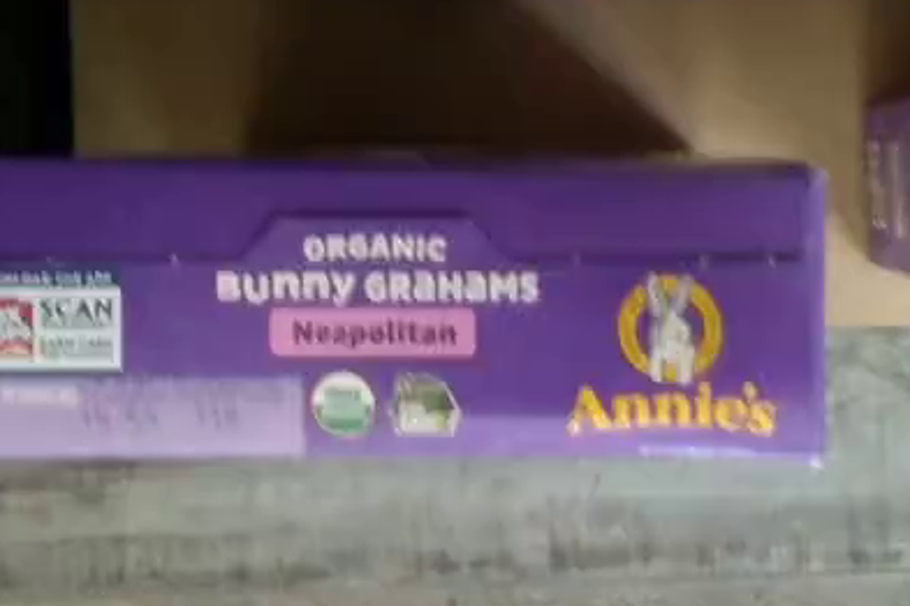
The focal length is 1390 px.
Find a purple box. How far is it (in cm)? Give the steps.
Pixel: (149, 311)
Edges: (381, 453), (383, 166)
Apparent size = √((383 − 381)² + (453 − 166)²) = 287 px
True size ≈ 4.4 cm
Depth = focal length × true size / apparent size = 1390 × 4.4 / 287 = 21.3 cm
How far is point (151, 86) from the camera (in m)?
0.424
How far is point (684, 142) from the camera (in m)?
0.414
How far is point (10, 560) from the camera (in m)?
0.493
